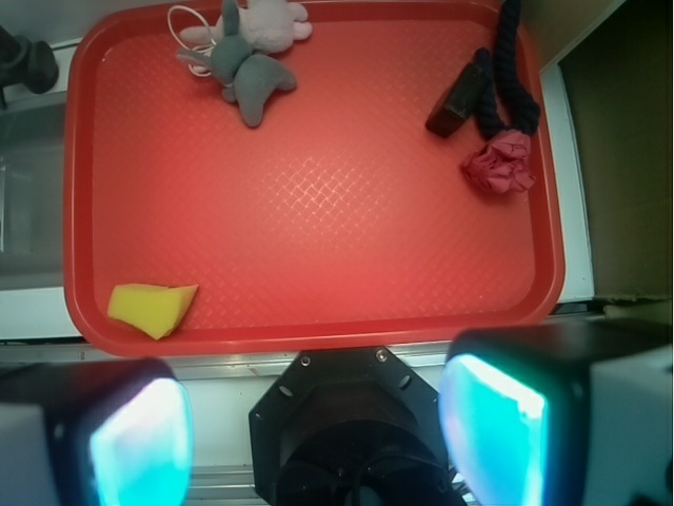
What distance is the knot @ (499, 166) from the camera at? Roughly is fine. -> 270 mm.
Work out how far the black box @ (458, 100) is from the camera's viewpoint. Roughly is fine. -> 267 mm.
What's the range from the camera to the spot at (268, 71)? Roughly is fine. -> 278 mm.
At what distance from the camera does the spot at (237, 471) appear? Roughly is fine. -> 287 mm.
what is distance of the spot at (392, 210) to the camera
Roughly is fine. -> 299 mm.
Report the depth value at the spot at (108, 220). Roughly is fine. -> 296 mm.
